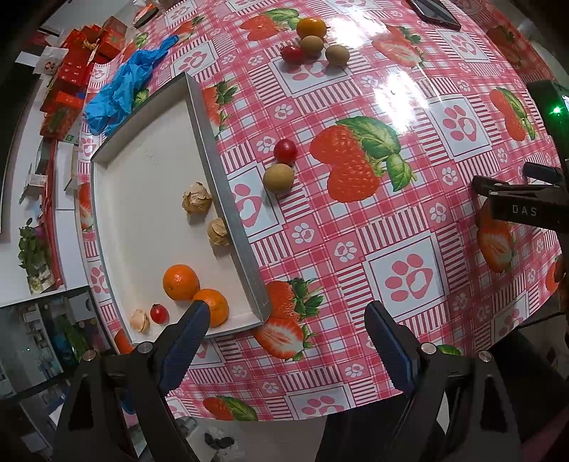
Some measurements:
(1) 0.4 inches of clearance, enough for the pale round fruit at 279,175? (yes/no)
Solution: no
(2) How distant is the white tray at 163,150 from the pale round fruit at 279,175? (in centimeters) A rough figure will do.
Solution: approximately 16 centimeters
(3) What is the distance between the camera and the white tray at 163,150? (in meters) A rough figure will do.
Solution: approximately 0.22 meters
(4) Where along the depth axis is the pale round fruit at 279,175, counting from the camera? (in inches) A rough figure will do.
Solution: approximately 7 inches
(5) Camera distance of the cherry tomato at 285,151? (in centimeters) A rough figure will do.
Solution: approximately 18 centimeters
